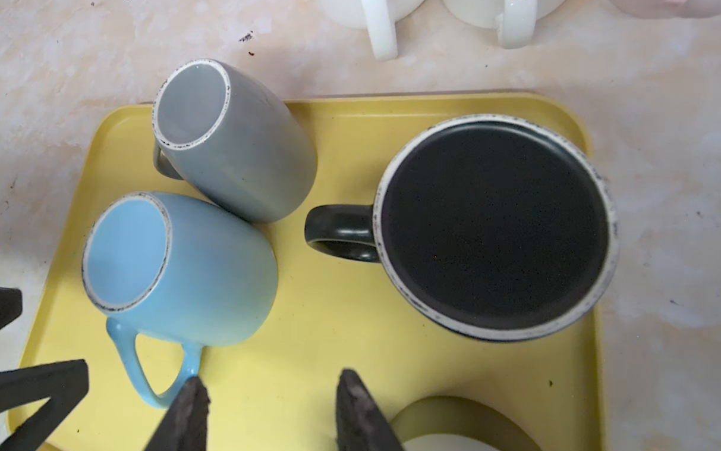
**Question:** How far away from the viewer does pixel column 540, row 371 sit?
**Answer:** ~0.239 metres

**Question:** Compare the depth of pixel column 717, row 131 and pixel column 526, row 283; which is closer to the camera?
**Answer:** pixel column 526, row 283

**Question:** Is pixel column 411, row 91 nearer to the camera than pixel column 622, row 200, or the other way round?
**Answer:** pixel column 622, row 200

